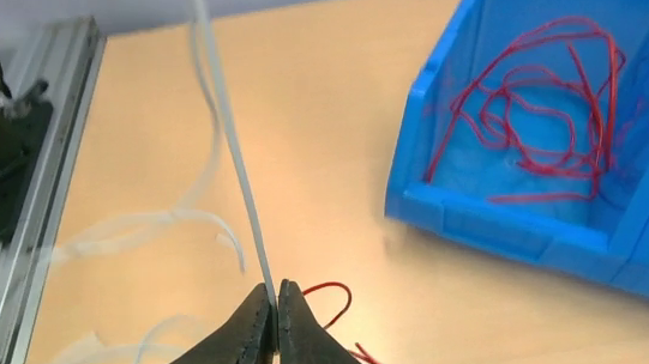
[request] Is the larger blue two-part bin near (588, 240) less than 50 centimeters away from the gripper tips or not? True or false?
[reply] true
